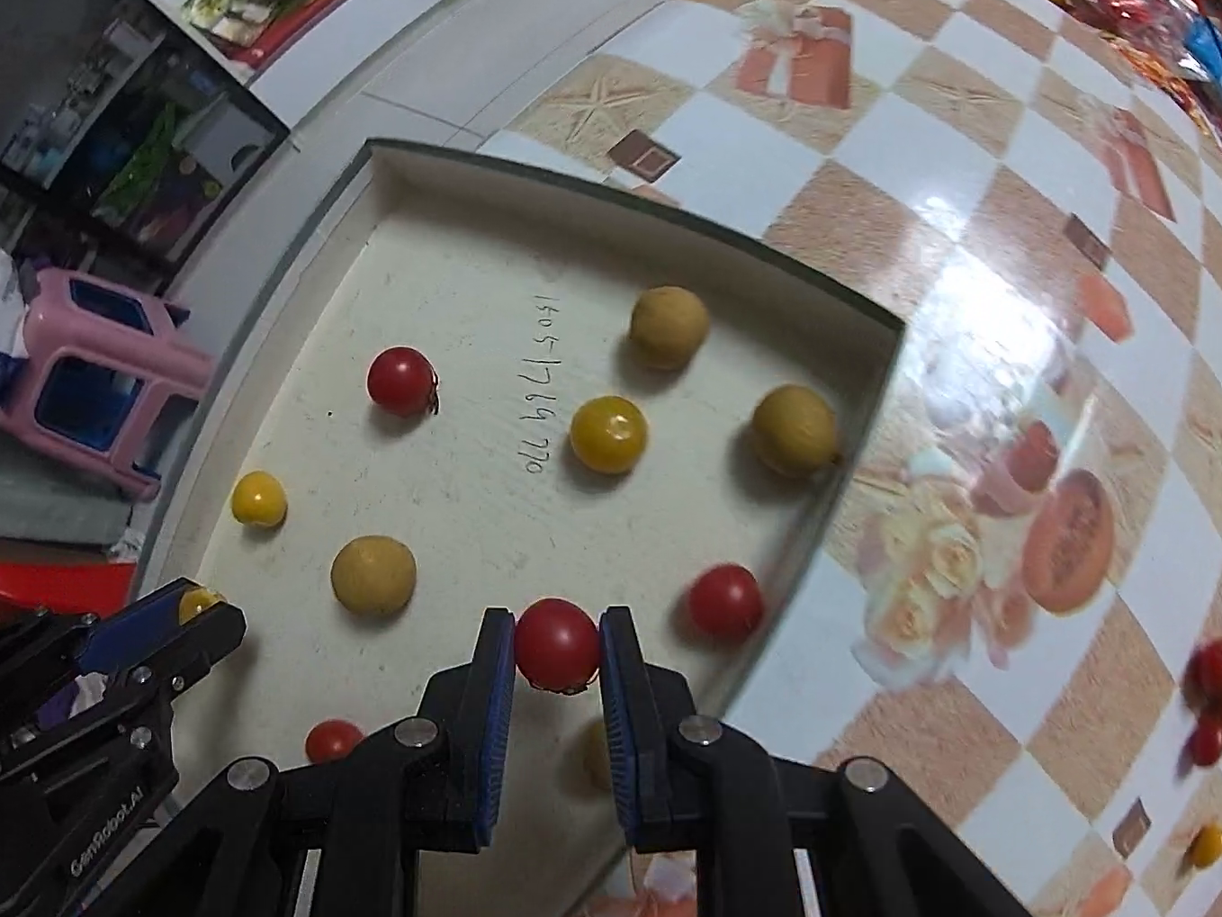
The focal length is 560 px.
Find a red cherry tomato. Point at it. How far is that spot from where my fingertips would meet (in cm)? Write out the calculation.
Where the fingertips would meet: pixel (558, 640), depth ≈ 12.9 cm
Red cherry tomato: pixel (556, 645), depth ≈ 11.5 cm
Forward = object depth − fingertip depth = 11.5 − 12.9 = -1.4 cm
Right of the fingertips ≈ -0.1 cm
Down from the fingertips ≈ -0.3 cm
Straight-line distance = √(forward² + right² + down²) = √((-1.4)² + (-0.1)² + (-0.3)²) = 1.4 cm
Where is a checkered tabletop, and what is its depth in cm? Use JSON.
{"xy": [973, 171], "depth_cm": 15.5}
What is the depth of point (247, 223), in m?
1.099
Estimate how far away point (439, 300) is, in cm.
19.8
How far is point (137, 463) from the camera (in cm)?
99.8
